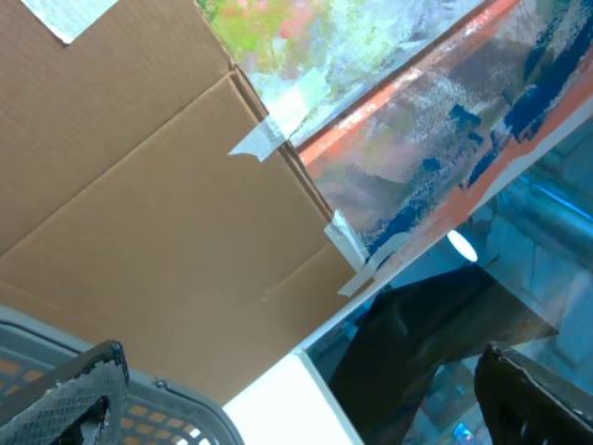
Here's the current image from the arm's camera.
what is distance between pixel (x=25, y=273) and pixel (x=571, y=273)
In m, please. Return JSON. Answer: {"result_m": 3.019}
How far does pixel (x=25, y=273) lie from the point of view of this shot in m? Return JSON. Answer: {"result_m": 0.485}
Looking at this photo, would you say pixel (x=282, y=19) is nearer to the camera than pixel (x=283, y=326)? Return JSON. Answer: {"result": true}
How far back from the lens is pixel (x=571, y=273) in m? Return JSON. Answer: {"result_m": 2.601}
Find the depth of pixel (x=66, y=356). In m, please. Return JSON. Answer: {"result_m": 0.414}
